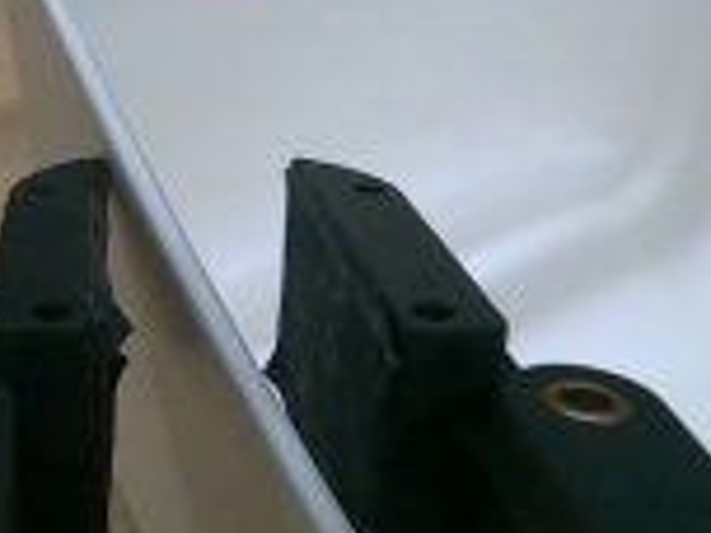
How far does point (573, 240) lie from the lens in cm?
29.2

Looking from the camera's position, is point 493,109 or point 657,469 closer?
point 657,469

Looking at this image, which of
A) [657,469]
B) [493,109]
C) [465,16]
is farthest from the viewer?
[493,109]

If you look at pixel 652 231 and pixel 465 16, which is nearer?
pixel 465 16

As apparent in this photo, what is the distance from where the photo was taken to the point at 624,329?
0.282 meters

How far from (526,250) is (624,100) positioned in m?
0.049

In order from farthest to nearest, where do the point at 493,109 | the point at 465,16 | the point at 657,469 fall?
the point at 493,109, the point at 465,16, the point at 657,469

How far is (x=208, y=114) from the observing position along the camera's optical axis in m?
0.232

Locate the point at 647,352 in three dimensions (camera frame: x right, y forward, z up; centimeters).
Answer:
(7.2, 27.9, -2.2)

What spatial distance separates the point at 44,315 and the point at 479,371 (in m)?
0.036

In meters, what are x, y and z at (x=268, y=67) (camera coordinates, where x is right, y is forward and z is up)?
(-0.021, 0.237, 0.046)

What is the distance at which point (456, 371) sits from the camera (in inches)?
3.33

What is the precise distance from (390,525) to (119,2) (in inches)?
5.62

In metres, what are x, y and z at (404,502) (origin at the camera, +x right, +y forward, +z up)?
(0.004, 0.089, -0.020)

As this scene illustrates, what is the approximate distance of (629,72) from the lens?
0.962ft

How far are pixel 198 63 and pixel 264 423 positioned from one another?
0.147m

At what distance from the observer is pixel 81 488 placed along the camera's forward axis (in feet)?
0.268

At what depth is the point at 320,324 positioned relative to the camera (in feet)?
0.330

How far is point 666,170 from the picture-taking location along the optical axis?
302 mm

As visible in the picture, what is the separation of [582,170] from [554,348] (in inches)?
2.14

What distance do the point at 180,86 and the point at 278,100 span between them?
1.14 inches

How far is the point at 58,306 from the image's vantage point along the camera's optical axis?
3.19 inches
